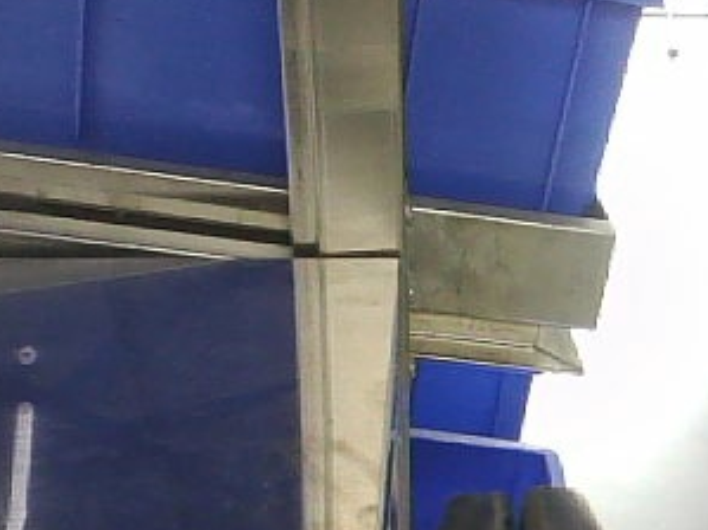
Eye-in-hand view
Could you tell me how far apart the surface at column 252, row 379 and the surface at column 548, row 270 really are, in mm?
Somewhere around 265 millimetres.

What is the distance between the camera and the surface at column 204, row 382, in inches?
The camera is 20.6 inches from the surface at column 204, row 382.

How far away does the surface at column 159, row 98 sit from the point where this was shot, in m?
Looks like 0.735 metres.

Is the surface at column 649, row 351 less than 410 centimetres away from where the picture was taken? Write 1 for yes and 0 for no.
1

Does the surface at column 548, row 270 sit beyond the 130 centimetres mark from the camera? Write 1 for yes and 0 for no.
0

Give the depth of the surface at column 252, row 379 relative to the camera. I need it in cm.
Roughly 52.5 centimetres.

